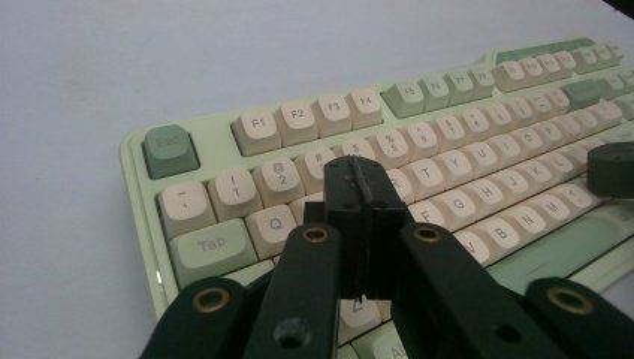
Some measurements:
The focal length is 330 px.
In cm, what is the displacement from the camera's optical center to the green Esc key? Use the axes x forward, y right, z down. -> (12.6, -5.8, -1.3)
